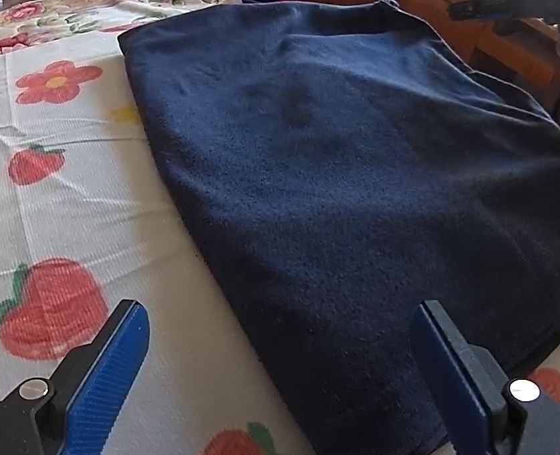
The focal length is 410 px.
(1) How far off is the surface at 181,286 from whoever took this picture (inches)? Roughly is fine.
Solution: 6
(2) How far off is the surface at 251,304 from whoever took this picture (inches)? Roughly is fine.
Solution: 6
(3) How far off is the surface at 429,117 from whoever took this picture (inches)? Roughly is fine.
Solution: 9
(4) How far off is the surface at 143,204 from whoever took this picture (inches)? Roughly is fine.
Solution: 7
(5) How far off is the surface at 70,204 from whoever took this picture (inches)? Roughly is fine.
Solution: 7
